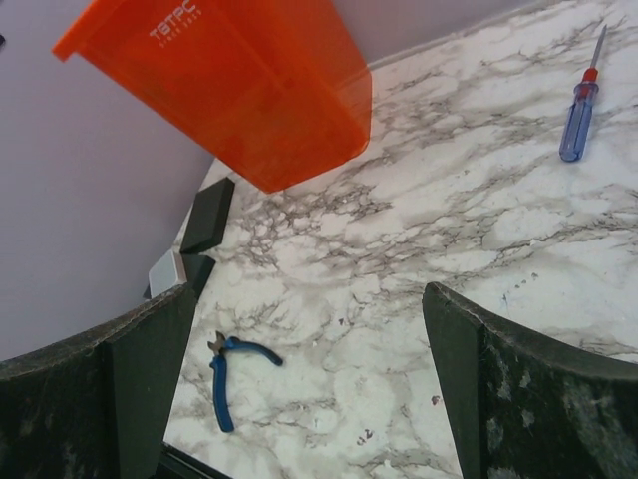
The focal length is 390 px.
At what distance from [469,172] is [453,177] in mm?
20

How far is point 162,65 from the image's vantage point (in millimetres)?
505

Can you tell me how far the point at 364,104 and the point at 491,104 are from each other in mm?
211

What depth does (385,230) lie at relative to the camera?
52.1 centimetres

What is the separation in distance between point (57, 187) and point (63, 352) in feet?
2.656

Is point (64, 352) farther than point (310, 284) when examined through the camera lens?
No

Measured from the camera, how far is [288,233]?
0.643 meters

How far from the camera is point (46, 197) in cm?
73.0

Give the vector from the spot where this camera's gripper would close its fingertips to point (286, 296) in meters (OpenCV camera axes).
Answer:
(-0.046, 0.060, 0.421)

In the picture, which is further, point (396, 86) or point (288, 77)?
point (396, 86)

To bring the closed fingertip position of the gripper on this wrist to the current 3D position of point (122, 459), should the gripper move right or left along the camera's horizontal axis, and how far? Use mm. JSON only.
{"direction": "left", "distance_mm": 44}

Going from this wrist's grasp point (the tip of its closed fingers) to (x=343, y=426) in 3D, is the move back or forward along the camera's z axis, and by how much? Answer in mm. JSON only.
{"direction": "forward", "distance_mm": 269}

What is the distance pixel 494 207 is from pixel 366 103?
1.056ft

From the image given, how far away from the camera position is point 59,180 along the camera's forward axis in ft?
2.450

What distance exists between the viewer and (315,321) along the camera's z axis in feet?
1.685

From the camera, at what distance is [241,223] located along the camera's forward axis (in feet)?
2.435

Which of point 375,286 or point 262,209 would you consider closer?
point 375,286

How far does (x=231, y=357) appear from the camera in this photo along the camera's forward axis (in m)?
0.573

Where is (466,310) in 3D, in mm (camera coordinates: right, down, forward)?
(41, 19, 111)

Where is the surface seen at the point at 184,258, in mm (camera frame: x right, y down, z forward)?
(-263, 32, 749)

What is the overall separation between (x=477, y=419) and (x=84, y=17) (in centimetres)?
55.2

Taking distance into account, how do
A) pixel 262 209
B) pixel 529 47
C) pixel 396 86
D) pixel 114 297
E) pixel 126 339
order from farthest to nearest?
pixel 114 297 > pixel 262 209 > pixel 396 86 > pixel 529 47 > pixel 126 339

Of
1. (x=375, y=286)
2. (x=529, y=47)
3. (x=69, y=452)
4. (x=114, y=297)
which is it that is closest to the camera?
(x=69, y=452)

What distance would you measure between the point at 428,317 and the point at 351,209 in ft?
1.457

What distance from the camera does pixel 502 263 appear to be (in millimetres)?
404

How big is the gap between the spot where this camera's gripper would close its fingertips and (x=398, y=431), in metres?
0.297

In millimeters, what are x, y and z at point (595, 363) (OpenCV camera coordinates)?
(51, 23, 72)
